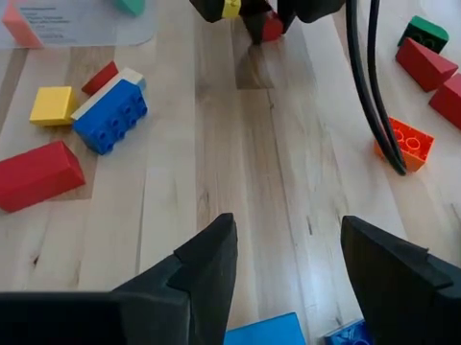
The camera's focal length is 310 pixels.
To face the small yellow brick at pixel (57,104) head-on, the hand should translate 20 centimetres to the left and 2 centimetres up.
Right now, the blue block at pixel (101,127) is 22 centimetres from the gripper tips.
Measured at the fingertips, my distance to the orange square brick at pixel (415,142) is 23 centimetres.
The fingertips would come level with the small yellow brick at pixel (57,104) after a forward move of 19 centimetres.
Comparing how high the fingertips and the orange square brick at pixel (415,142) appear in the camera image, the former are lower.
